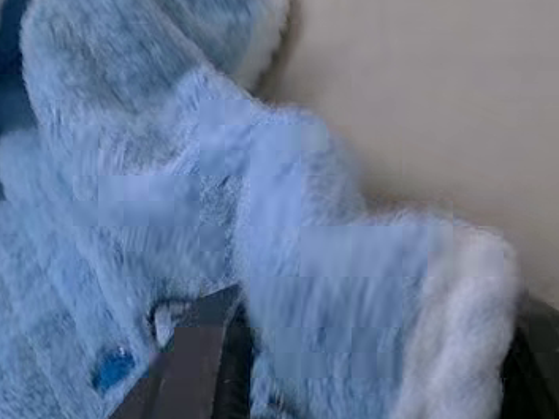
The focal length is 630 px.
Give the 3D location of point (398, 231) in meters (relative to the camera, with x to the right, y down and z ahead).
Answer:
(0.013, 0.003, 0.070)

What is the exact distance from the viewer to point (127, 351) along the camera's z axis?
0.364ft

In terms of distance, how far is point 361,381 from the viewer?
6.5 centimetres

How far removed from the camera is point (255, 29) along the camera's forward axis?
14.6 centimetres

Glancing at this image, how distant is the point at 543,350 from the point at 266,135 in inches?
2.09

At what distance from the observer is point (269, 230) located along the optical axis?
0.271 ft

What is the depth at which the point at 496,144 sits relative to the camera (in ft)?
0.405

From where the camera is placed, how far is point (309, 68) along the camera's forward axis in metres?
0.157

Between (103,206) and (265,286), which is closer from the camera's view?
(265,286)

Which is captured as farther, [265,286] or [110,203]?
[110,203]

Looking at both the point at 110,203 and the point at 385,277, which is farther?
the point at 110,203

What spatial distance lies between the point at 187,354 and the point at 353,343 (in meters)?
0.018

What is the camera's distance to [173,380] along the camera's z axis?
67mm

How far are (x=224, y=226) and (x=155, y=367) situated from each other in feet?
0.108

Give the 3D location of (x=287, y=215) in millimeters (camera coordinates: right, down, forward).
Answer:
(1, 1, 82)

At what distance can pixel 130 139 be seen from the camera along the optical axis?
0.115 metres

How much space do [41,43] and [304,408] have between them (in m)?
0.092

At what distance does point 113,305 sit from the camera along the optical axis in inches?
4.54

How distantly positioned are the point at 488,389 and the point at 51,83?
99 mm

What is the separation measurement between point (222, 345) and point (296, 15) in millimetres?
122

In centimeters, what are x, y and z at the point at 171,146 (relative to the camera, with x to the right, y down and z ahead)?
(-1.9, -1.1, 11.3)
